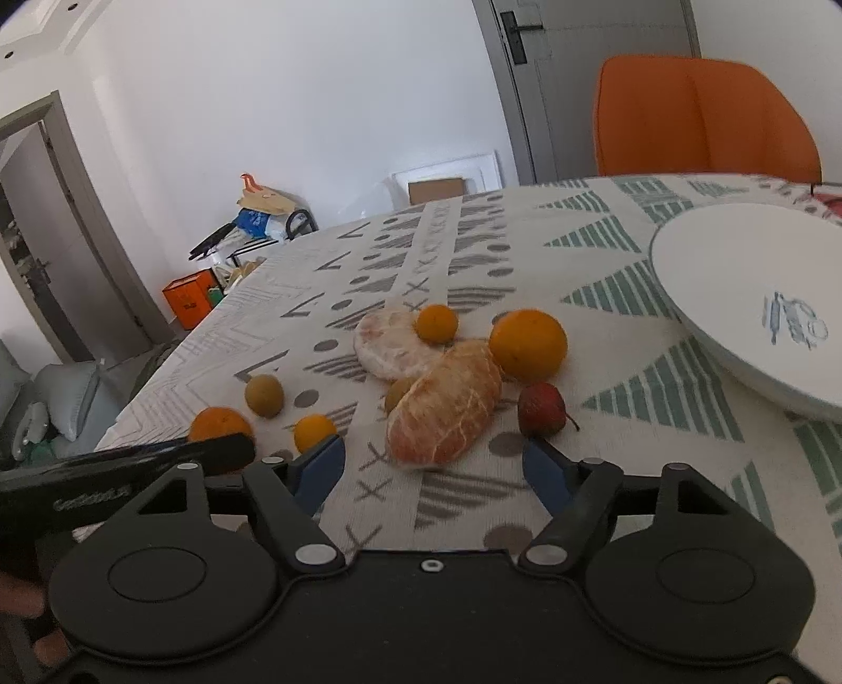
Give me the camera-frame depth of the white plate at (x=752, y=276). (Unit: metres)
0.189
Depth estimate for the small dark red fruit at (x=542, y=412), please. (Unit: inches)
6.2
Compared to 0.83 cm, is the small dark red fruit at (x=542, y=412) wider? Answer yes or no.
Yes
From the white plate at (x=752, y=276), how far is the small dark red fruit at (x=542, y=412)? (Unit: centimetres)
18.0
